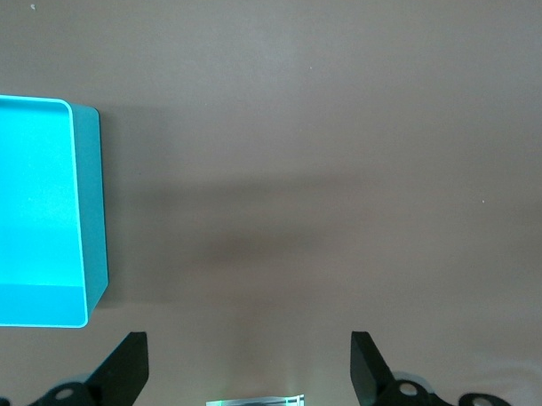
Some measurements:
* **nearest to cam (the surface at [189, 259]|the surface at [190, 402]):** The surface at [189, 259].
* **the surface at [336, 99] range from camera:** 523 millimeters.
* **camera-to-surface at [238, 353] distance:** 647 millimeters.
* **the surface at [380, 94] camera depth:** 526 millimeters.
* **the surface at [140, 135] depth value:** 520 millimeters.
* **spatial distance the surface at [238, 353] to the surface at [380, 94]:** 519 millimeters.
* **lens-to-surface at [107, 366] distance:** 119 millimeters.
